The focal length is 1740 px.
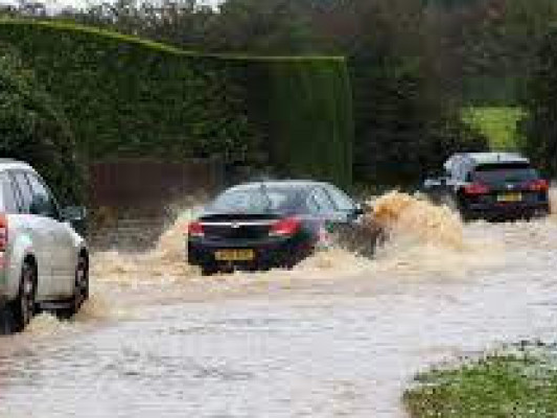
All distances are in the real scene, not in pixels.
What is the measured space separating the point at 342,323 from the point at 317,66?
2833 cm

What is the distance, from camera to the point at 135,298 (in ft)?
68.4

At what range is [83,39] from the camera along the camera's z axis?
121ft

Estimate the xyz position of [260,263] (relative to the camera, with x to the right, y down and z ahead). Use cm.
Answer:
(-23, 72, 2269)

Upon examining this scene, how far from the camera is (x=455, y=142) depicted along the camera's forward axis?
56379mm

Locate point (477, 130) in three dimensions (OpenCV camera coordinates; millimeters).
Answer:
(6830, -2715, 60002)

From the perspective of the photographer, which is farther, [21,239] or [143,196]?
[143,196]

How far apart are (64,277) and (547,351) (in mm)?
5315

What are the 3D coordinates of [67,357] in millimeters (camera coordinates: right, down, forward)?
(-1786, 1260, 14671)

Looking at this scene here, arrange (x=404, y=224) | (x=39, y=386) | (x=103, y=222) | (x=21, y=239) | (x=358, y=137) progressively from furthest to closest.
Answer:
1. (x=358, y=137)
2. (x=103, y=222)
3. (x=404, y=224)
4. (x=21, y=239)
5. (x=39, y=386)

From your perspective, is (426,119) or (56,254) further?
(426,119)

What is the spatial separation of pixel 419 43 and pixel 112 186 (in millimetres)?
25625

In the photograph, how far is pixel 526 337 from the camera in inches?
647

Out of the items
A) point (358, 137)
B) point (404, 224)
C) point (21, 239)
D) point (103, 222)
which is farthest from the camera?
point (358, 137)

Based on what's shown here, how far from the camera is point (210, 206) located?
77.3 feet

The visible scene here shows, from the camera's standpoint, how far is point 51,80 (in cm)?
3577

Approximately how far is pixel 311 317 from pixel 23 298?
3392 mm

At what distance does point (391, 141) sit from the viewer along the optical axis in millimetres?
56296

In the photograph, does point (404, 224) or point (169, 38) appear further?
point (169, 38)

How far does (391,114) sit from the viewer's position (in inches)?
2234

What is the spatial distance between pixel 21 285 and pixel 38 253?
60 cm

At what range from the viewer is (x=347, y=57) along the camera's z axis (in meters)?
58.3

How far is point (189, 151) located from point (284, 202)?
17490 millimetres
